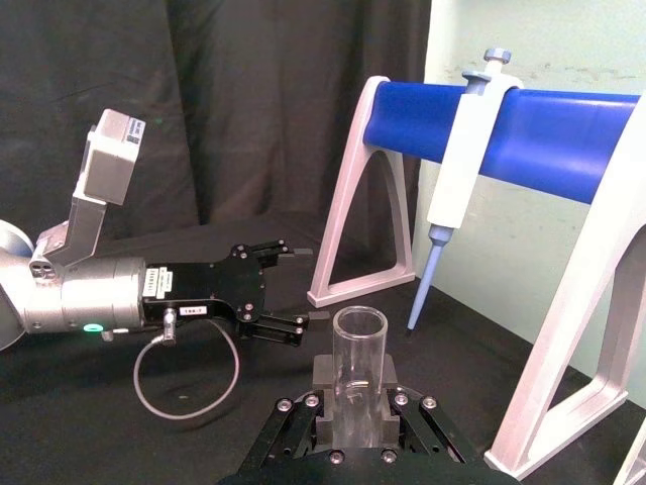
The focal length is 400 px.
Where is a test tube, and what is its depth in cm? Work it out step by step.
Pixel: (359, 325)
Endpoints: (335, 376), (382, 377)
Size in the image = √((382 − 335)² + (377 − 376)²) = 47 px
Real size ≈ 1.6 cm
Depth = focal length × real size / size in the image = 400 × 1.6 / 47 = 13.6 cm
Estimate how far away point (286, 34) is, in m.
0.702
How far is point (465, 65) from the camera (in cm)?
77.5
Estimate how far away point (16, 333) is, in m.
0.297
